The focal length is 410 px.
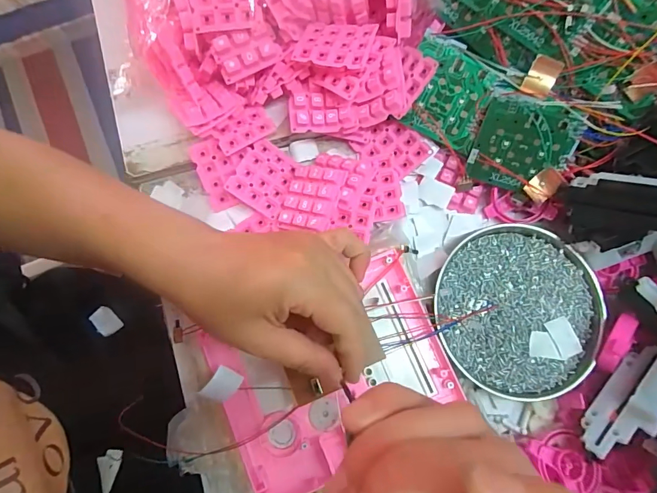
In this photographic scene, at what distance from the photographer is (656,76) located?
29.1cm

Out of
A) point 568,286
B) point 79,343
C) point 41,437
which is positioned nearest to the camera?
point 41,437

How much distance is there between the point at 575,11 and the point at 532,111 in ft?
0.244

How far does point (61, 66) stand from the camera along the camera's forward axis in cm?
121.5

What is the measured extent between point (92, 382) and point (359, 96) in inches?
14.44

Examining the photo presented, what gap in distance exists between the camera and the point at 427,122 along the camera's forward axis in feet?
1.149

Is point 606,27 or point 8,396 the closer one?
point 8,396

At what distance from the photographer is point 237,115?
34.5 cm

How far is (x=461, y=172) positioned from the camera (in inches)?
14.35

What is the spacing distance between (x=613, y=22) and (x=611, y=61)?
2.7cm

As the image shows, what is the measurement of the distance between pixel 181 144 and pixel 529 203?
11.98 inches

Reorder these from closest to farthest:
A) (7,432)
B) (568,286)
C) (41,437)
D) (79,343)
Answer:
(7,432), (41,437), (568,286), (79,343)

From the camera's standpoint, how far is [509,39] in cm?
33.5

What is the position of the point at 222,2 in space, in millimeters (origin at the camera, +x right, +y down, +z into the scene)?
(-78, -180, 299)

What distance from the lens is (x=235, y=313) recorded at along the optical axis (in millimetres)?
216

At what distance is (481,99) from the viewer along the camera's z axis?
33.7 centimetres

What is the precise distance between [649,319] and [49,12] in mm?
1467

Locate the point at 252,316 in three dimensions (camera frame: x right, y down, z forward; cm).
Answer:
(-4.0, 3.7, 21.5)

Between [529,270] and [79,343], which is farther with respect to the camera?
[79,343]

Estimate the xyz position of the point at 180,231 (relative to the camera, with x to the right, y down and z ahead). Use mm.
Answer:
(-88, -9, 243)

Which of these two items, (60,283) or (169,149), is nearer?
(169,149)

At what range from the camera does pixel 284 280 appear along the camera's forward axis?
20.7 centimetres

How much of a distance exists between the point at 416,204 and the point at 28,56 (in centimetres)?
133.9
